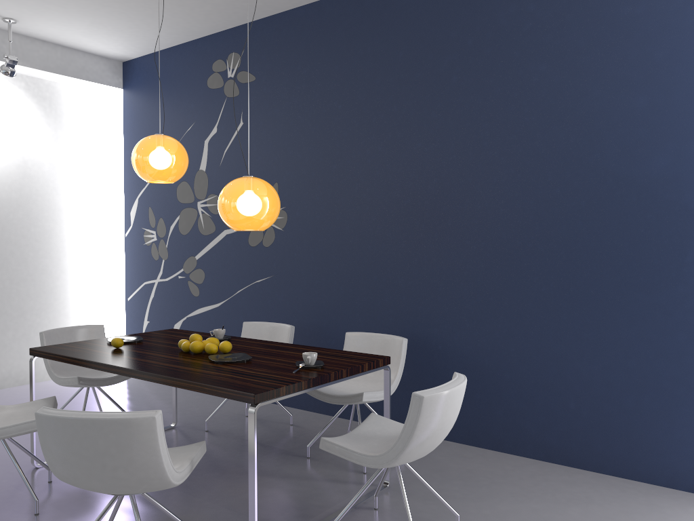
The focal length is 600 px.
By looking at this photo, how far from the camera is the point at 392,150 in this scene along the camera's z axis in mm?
4655

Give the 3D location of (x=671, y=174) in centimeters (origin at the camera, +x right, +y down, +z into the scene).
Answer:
(190, -50, 352)

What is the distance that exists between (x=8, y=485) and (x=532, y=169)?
3.84 m

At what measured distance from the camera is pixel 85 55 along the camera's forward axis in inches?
252

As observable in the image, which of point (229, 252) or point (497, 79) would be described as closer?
point (497, 79)

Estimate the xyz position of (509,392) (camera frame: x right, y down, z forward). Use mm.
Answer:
(1117, 907, 4136)

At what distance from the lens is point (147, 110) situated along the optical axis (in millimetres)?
6500

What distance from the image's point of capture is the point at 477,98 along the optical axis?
4.23 metres

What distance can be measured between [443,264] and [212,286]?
255 centimetres

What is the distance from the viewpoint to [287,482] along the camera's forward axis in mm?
3656

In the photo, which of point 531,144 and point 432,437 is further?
point 531,144

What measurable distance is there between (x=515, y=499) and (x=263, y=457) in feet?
5.48

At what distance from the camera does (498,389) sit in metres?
4.18

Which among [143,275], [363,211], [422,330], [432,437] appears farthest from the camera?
[143,275]

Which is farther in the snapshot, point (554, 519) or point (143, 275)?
point (143, 275)

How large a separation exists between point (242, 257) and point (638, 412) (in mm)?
3551

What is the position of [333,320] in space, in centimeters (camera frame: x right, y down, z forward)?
(-11, 50, 504)

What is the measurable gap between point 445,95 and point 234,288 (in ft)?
8.82

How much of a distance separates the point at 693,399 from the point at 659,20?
87.3 inches

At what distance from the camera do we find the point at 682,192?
137 inches

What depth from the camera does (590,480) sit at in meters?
3.68

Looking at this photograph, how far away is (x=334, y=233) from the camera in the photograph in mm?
5014

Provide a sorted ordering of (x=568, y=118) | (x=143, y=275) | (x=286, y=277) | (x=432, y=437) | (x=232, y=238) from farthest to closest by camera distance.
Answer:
(x=143, y=275) → (x=232, y=238) → (x=286, y=277) → (x=568, y=118) → (x=432, y=437)
